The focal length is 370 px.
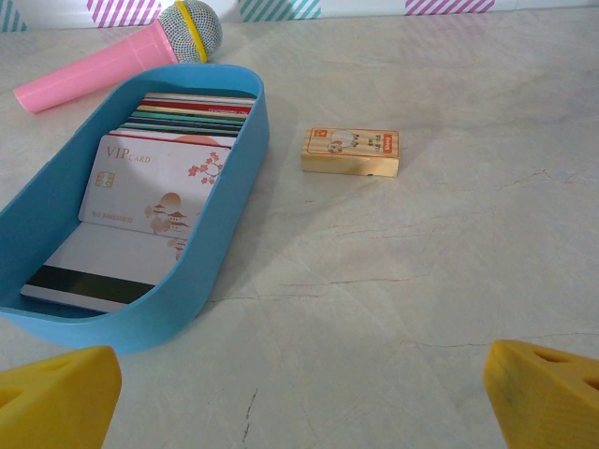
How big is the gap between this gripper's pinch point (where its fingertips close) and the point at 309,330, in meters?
0.082

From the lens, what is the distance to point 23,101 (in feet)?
0.995

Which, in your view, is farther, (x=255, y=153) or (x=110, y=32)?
(x=110, y=32)

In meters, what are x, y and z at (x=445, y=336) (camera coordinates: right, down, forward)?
(0.069, 0.051, 0.167)

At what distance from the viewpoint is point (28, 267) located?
18.7cm

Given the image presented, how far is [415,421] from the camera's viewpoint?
5.75 inches

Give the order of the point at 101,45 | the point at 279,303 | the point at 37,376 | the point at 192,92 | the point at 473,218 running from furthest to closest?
the point at 101,45 > the point at 192,92 > the point at 473,218 > the point at 279,303 > the point at 37,376

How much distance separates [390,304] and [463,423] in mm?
57

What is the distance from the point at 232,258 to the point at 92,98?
22.8 cm

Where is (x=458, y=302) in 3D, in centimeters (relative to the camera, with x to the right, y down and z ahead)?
(7.9, 3.7, 17.7)

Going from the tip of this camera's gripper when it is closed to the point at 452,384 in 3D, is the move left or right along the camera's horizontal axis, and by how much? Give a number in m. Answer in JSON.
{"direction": "right", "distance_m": 0.065}

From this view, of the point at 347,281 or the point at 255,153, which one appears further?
the point at 255,153

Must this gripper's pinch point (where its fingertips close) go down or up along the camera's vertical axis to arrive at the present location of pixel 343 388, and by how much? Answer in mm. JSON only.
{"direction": "down", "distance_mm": 34}

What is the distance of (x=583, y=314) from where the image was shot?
169 mm

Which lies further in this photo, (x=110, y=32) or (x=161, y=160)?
(x=110, y=32)

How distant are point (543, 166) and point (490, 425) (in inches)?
6.60

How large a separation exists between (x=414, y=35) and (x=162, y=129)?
26.8 cm

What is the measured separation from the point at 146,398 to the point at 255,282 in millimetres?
71

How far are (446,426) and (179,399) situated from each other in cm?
11.1

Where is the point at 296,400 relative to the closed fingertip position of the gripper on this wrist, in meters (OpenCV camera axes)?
(-0.001, 0.039, 0.061)

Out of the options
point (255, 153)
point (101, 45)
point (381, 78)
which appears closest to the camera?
point (255, 153)

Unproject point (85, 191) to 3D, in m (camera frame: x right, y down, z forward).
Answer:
(-0.125, -0.021, 0.218)

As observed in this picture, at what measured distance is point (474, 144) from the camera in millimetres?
249

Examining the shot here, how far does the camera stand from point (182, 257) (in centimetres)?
15.1

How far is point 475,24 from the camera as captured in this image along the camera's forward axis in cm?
36.3

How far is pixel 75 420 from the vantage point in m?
0.077

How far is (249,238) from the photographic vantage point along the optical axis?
0.211 meters
